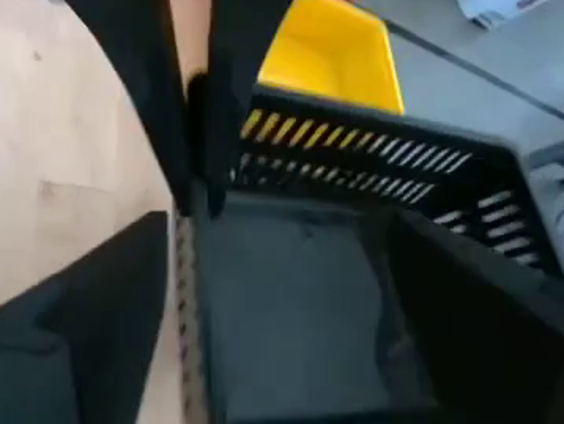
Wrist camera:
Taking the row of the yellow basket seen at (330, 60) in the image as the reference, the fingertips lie below it.
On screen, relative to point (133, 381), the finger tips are higher.
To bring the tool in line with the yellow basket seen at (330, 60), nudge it right.
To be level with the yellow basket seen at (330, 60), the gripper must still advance 37.5 cm.
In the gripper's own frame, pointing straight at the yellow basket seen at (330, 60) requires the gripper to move down.
